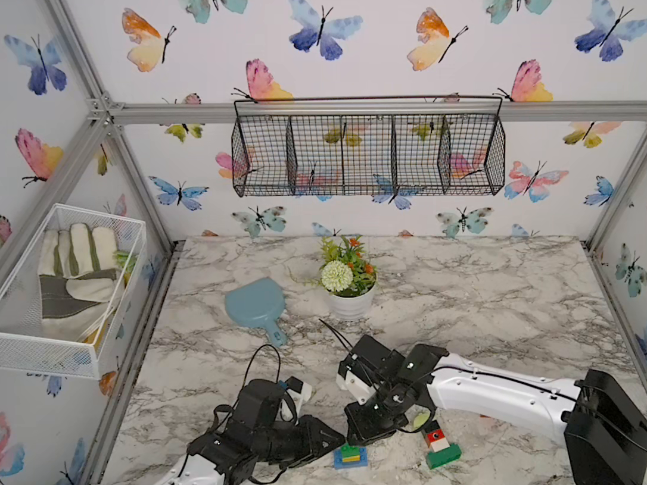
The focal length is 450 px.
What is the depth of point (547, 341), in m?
1.041
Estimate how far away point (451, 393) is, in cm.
56.7
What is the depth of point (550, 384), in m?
0.514
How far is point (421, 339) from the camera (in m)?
1.041
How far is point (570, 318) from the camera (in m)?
1.087
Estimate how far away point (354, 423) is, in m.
0.719
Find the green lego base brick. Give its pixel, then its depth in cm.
(439, 458), 85.2 cm
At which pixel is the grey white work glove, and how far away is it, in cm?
(82, 282), 76.7 cm
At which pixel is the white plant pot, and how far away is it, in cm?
(343, 306), 103.2 cm
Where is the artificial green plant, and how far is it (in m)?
(345, 272), 0.933 m
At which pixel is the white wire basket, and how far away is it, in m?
(82, 282), 0.767 m
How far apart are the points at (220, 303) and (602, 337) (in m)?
0.916
